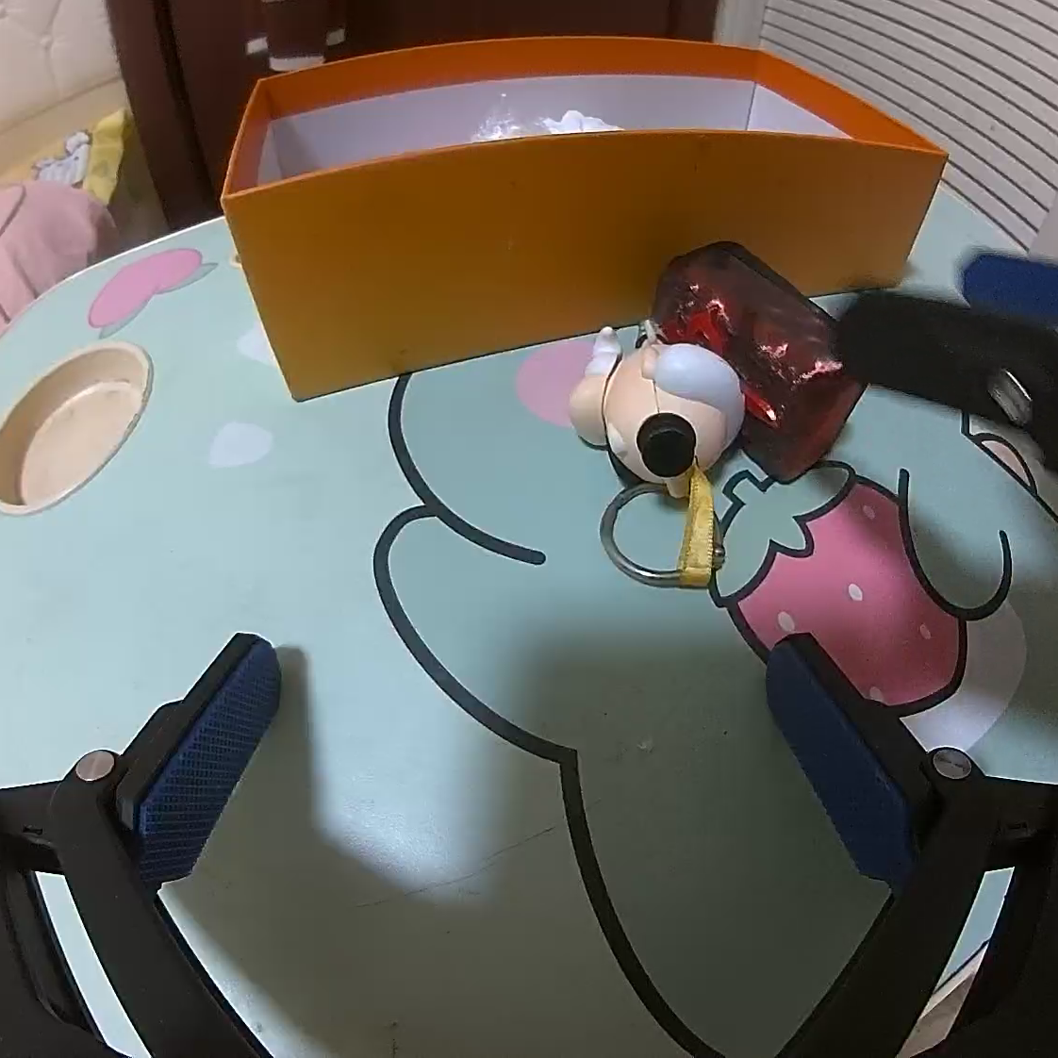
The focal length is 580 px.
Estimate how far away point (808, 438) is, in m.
0.126
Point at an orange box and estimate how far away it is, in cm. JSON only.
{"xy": [582, 248], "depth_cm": 14.8}
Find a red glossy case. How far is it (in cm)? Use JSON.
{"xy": [761, 361], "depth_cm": 12.4}
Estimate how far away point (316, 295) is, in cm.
13.2
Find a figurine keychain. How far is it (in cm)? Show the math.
Pixel: (657, 418)
Edges: (631, 577), (666, 343)
Apparent span = √((666 - 631)² + (577 - 343)²) = 237 px
Real span ≈ 5.2 cm
Depth = focal length · real span / apparent span = 580 · 5.2 / 237 = 12.7 cm
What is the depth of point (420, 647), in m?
0.116
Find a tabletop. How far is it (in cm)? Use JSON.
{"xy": [148, 635], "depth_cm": 11.4}
